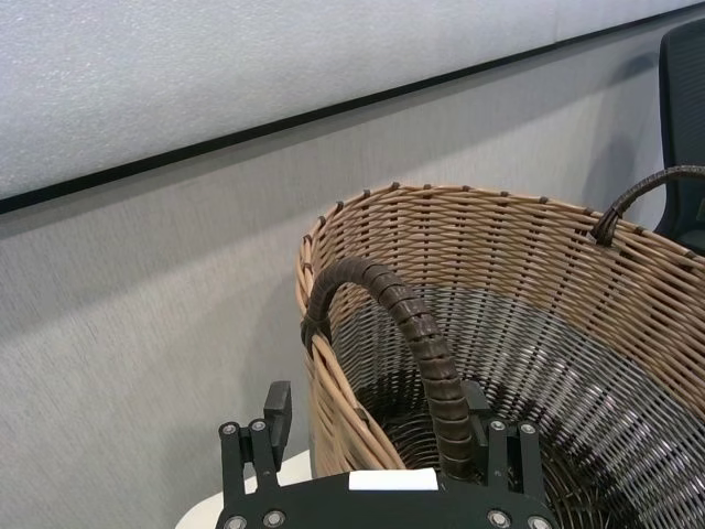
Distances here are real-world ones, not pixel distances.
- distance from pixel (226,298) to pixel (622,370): 438 millimetres.
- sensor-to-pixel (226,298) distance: 542 millimetres.
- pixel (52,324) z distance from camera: 440 millimetres.
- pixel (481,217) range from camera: 471 millimetres.
